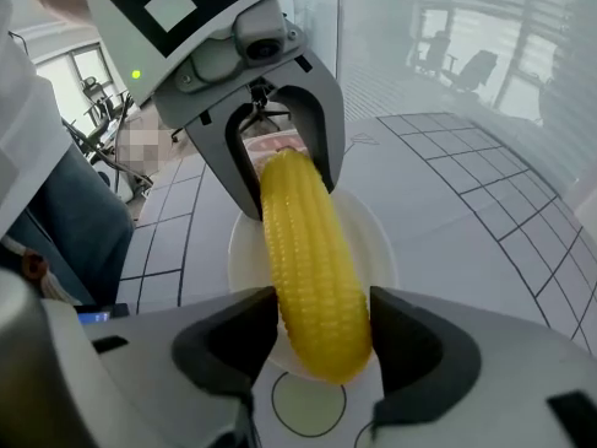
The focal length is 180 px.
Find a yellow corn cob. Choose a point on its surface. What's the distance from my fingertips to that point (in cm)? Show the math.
Where the fingertips would meet: pixel (311, 285), depth: about 10.7 cm
Yellow corn cob: pixel (321, 300), depth: about 7.5 cm
Ahead = object depth - fingertip depth = 7.5 - 10.7 = -3.2 cm
Right of the fingertips: about 0.7 cm
Down from the fingertips: about -0.8 cm
Total distance = sqrt(ahead^2 + right^2 + down^2) = sqrt((-3.2)^2 + 0.7^2 + (-0.8)^2) = 3.4 cm
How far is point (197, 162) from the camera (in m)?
0.250
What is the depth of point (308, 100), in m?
0.124
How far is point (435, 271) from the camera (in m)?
0.132
